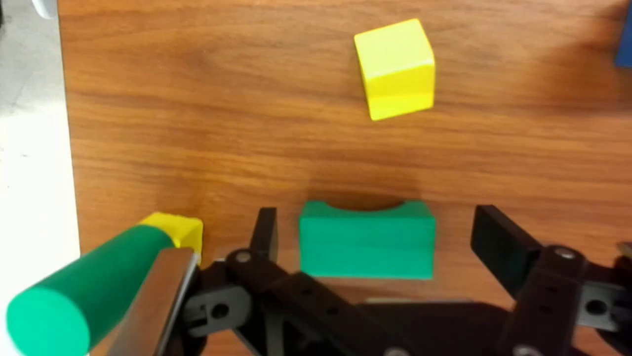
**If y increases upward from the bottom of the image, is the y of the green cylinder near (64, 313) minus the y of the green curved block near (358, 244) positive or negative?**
Negative

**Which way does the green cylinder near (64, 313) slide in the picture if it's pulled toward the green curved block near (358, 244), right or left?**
Right

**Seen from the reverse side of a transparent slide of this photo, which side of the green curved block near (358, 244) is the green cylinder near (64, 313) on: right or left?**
Right

